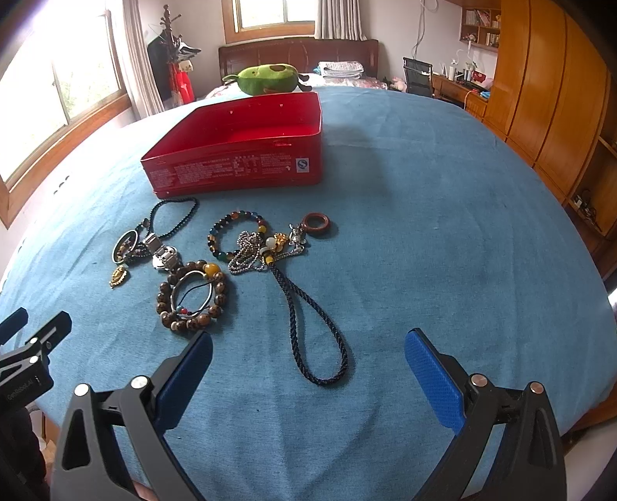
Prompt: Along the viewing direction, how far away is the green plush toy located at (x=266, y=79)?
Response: 55.5 centimeters

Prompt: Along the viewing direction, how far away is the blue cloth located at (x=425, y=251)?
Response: 22.6 centimeters

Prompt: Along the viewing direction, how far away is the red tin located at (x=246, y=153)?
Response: 25.6 centimeters

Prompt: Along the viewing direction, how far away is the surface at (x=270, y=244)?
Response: 22.2 centimeters

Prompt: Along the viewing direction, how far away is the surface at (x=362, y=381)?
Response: 15.2 centimeters

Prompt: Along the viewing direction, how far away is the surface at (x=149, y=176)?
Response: 27.0 centimeters

